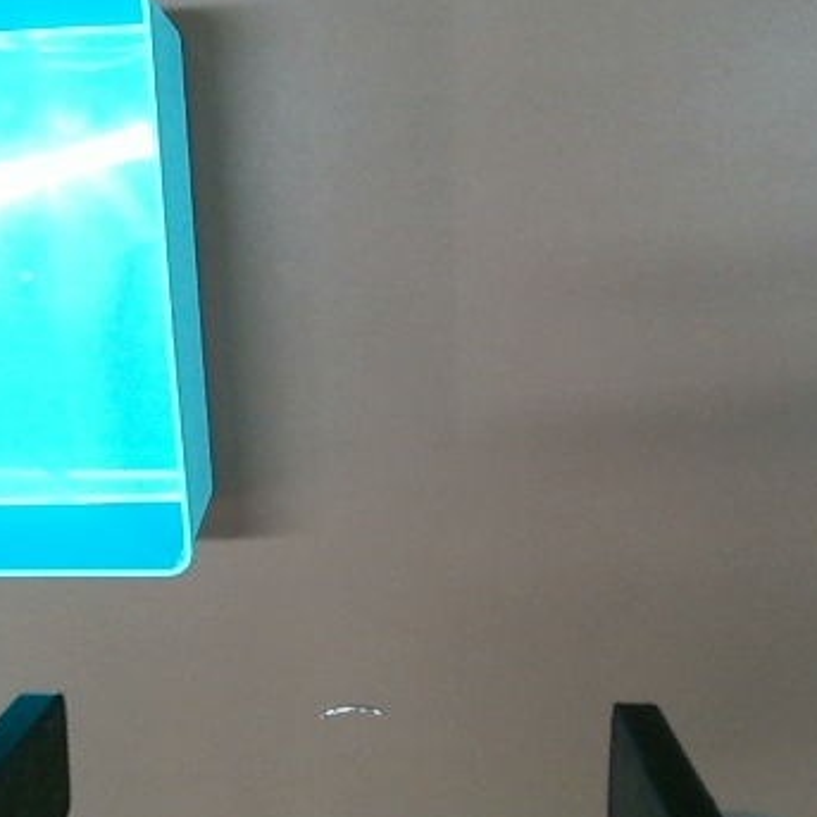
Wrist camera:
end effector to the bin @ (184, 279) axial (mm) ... 385
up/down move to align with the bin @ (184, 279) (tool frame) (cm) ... up by 10.2
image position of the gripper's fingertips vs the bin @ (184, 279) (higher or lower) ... lower
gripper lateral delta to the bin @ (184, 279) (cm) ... left by 11.5
